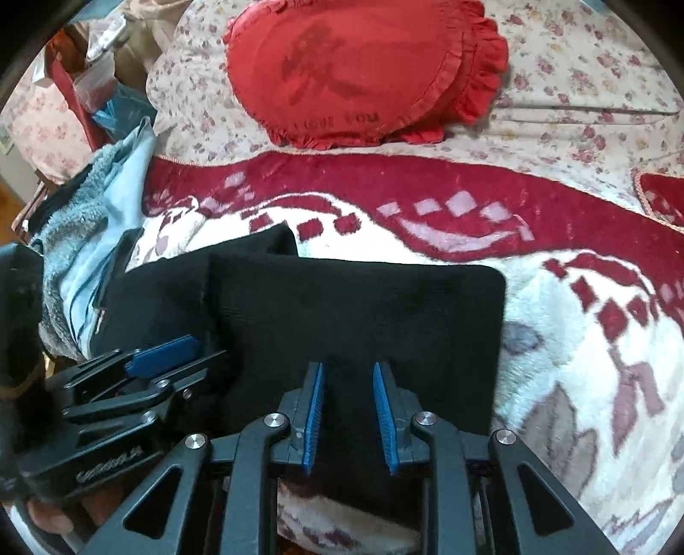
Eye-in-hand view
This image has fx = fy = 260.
[request] What's the depth to point (199, 109)?
A: 24.8 cm
B: 44.7 cm
[reply] B
[request] At what distance from the camera does point (324, 240) appear?
A: 19.8 cm
B: 32.7 cm
[reply] A
[request] How far into the scene is point (303, 111), counting from the camera?
A: 43.2 cm
B: 29.8 cm
C: 62.5 cm
[reply] B
[request] Which is farther out, point (236, 199) or point (418, 387)?
A: point (236, 199)
B: point (418, 387)
[reply] A
[request] Estimate the camera's range to point (564, 314).
A: 11.9 cm
B: 22.3 cm
[reply] A
[request] Where along the depth axis is point (272, 398), counting from the camera?
A: 13.3 cm
B: 8.4 cm
C: 32.8 cm
D: 20.9 cm
[reply] A
[request] Now find how far point (303, 111) is from point (324, 240).
A: 50.1 cm
B: 24.8 cm
C: 35.3 cm
[reply] B
